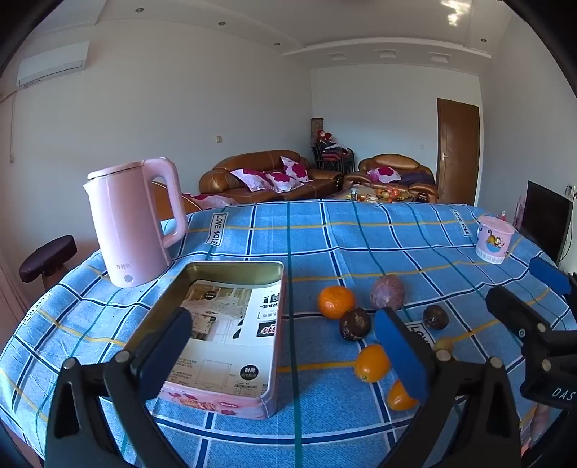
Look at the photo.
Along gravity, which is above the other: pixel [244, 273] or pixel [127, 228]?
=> pixel [127, 228]
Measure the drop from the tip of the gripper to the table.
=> 11.1 cm
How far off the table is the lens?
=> 20.2 cm
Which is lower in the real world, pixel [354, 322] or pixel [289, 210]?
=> pixel [354, 322]
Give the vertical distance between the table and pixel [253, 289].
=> 0.0 cm
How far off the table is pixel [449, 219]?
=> 3.5 cm
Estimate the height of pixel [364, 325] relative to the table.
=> 1.6 cm
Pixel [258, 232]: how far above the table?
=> 1.6 cm
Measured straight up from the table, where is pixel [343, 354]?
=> 0.0 cm
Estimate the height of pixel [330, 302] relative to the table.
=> 2.6 cm
